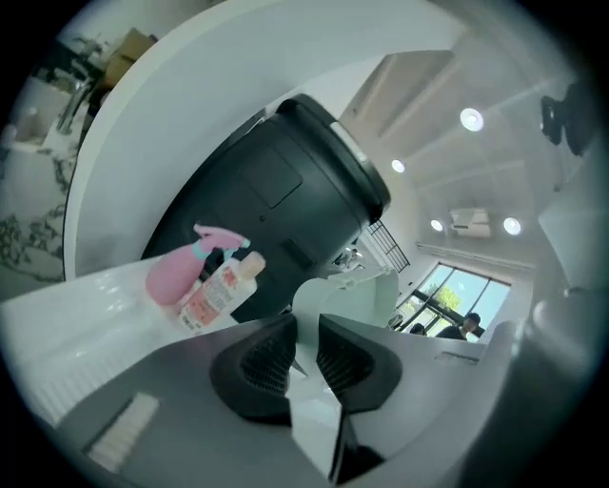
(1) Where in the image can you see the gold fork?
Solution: not in this picture
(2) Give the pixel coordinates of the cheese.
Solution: not found
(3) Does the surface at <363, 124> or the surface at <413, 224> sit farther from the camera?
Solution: the surface at <413, 224>
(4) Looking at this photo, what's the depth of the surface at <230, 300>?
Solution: roughly 0.6 feet
